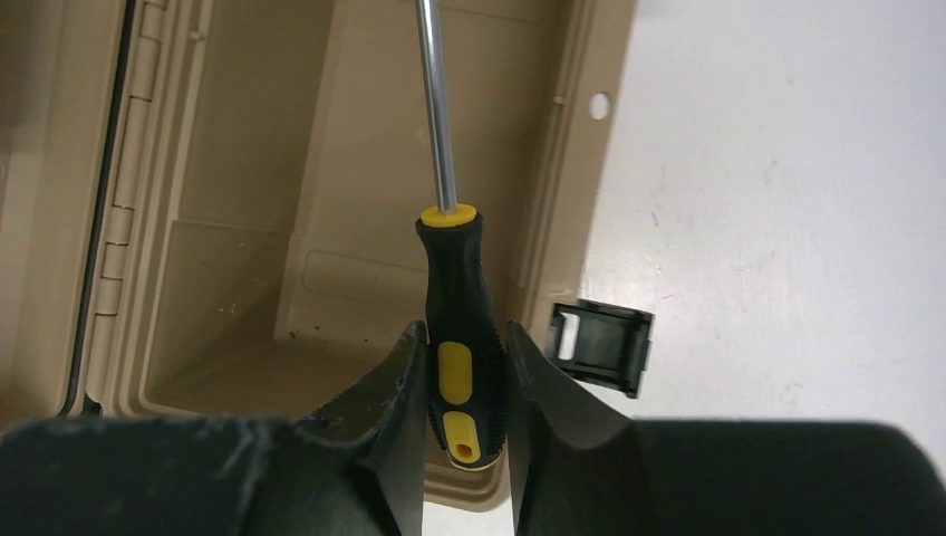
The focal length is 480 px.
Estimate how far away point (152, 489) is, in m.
0.03
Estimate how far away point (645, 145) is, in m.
0.41
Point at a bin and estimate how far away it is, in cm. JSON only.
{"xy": [223, 168], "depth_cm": 30.1}
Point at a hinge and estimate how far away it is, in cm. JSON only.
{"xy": [118, 223], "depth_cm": 25.2}
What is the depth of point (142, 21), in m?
0.25
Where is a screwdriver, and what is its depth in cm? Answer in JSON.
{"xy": [456, 325], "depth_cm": 13.2}
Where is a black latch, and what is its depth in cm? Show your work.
Pixel: (600, 346)
Edge pixels: (590, 382), (606, 304)
Span in the image = √((606 − 590)² + (382 − 304)²) = 80 px
Real span ≈ 4.8 cm
Depth = focal length × real span ÷ span in the image = 480 × 4.8 ÷ 80 = 28.8 cm
